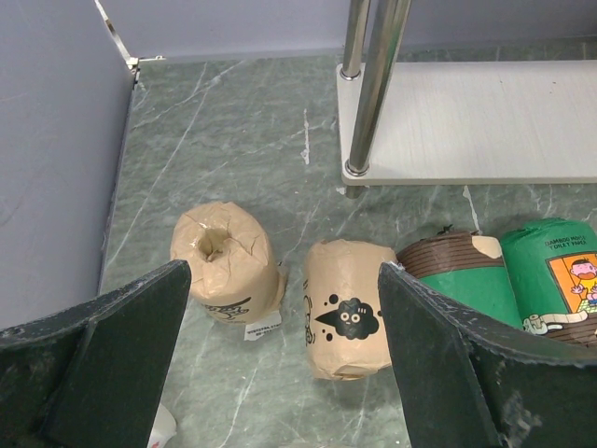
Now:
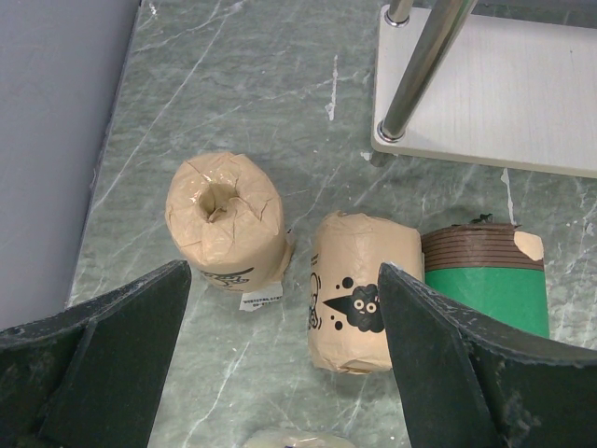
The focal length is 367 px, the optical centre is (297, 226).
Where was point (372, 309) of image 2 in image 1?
[356, 319]
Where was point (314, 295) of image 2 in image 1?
[307, 314]
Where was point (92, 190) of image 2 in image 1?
[104, 251]
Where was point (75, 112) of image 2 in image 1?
[85, 185]
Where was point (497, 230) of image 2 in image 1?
[457, 237]
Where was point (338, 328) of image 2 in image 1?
[329, 339]
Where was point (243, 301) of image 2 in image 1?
[247, 331]
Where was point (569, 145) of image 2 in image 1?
[512, 158]
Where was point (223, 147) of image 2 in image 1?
[215, 199]
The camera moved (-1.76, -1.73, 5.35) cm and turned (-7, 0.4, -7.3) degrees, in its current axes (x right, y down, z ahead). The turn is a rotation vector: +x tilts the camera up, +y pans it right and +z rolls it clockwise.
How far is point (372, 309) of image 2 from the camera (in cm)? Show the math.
Match in image 1: (356, 319)
Lens distortion: small
Without the rotation = (356, 319) rotated by (7, -0.4, 7.3) degrees = (343, 279)
Shift in y = 279 - 309 = -30 px
Pixels from centre = 279 - 226 = 53 px
Depth = (focal length * move down - pixels from centre * move ahead) / shift = (367 * (-1.73) - 53 * 5.35) / (-30) = (-634.91 - 283.55) / (-30) = -918.46 / (-30) = 30.6 cm
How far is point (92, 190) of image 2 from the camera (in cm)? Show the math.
Match in image 1: (104, 251)
Lens distortion: small
Without the rotation = (104, 251) rotated by (7, -0.4, 7.3) degrees = (101, 181)
Shift in x = 101 - 92 = 9 px, too small to triangulate
Depth by eye ≈ 43.7 cm
